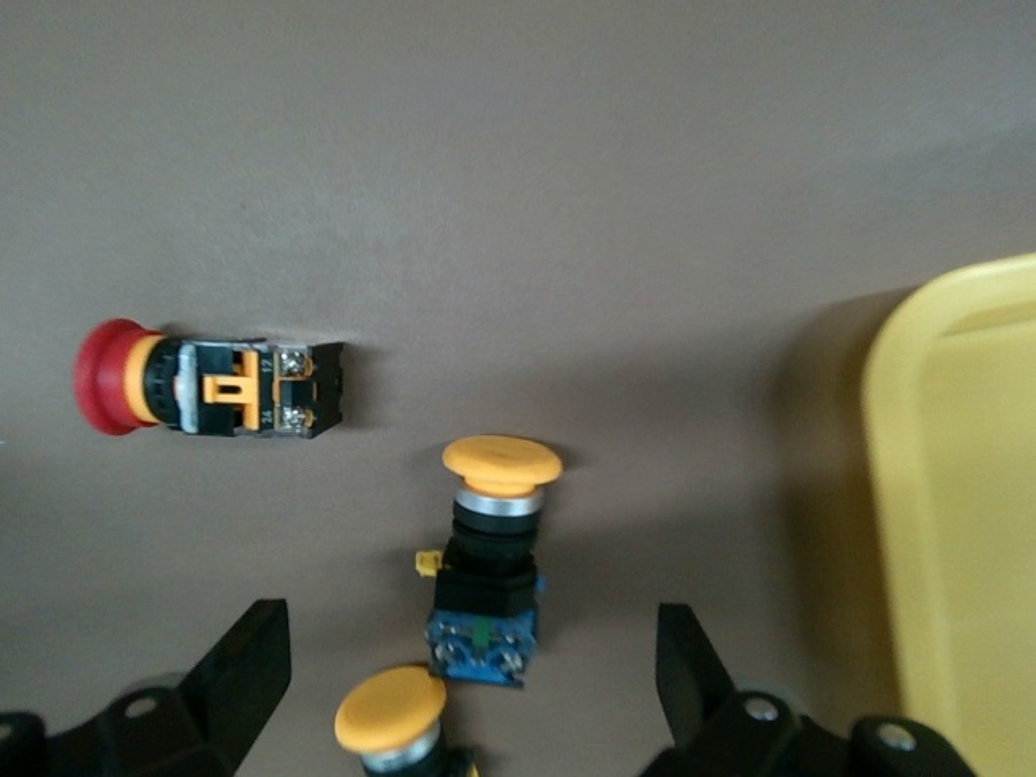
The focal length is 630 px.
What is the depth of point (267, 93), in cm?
21.4
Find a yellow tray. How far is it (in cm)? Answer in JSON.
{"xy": [951, 363], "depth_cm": 20.9}
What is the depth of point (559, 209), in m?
0.214
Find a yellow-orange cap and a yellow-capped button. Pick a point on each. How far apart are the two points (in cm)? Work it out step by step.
Yellow-orange cap: pixel (394, 704), depth ≈ 20.6 cm
Yellow-capped button: pixel (505, 468), depth ≈ 19.2 cm
Difference across the image ≈ 8.8 cm
Depth difference = 20.6 − 19.2 = 1.4 cm
Straight-line distance = √(difference across the image² + depth difference²) = √(8.8² + 1.4²) = 8.9 cm
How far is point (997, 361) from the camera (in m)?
0.209
